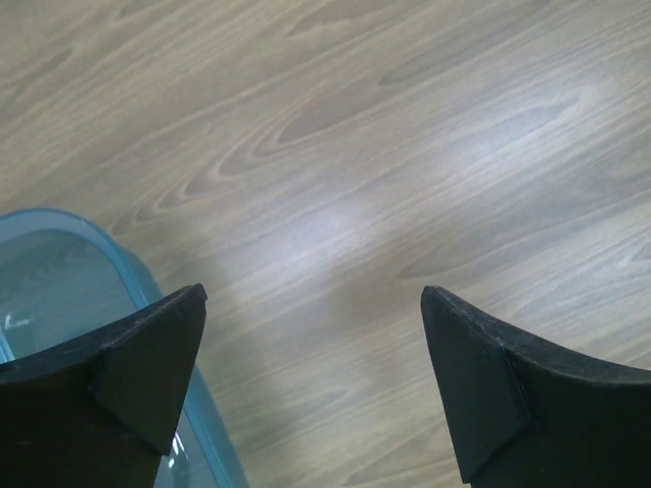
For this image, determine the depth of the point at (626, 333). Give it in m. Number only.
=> 0.303
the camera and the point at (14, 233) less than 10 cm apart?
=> No
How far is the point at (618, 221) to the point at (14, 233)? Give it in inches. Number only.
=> 17.6
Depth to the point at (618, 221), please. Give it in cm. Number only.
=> 30.2
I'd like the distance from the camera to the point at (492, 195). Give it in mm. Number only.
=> 312
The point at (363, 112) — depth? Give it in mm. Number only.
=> 323
